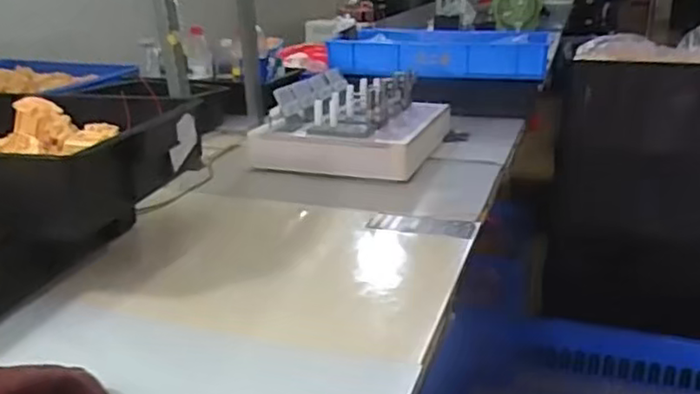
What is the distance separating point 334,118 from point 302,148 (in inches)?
3.53

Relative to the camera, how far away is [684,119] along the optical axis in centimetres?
165.2

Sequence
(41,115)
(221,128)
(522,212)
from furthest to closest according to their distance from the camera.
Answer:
(522,212) > (221,128) > (41,115)

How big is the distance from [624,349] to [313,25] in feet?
5.71

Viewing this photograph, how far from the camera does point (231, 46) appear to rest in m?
1.81

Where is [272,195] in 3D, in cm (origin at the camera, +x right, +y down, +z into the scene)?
(-14.6, -0.2, 125.8)

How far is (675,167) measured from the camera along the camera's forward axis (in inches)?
66.39

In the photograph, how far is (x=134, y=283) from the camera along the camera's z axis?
0.90 meters

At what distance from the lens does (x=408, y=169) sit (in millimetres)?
1188

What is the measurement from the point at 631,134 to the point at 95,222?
136.6cm

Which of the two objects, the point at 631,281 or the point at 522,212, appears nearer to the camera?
the point at 631,281

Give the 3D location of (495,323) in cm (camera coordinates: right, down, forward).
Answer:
(31.6, 27.5, 145.9)

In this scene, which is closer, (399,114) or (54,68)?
(399,114)

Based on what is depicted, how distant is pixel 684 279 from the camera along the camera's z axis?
1716mm

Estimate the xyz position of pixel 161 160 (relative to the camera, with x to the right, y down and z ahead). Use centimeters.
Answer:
(-24.6, -4.8, 87.9)

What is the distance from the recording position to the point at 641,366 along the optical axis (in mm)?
1378

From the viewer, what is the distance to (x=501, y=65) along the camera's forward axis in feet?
5.52

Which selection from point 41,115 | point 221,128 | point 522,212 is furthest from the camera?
point 522,212

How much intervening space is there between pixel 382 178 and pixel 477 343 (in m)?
0.49

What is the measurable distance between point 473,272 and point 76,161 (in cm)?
148.7

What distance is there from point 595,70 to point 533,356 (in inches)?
28.29

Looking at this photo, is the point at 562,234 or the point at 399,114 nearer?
the point at 399,114

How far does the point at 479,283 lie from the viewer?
2.05 metres
